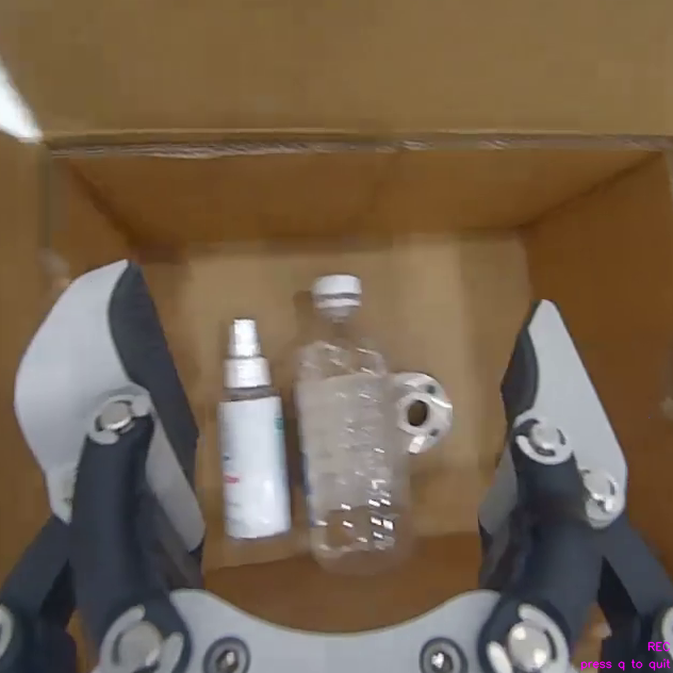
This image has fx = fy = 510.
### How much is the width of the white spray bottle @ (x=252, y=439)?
40 mm

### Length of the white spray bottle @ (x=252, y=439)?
134 mm

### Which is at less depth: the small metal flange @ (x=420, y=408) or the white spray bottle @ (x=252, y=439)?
The white spray bottle

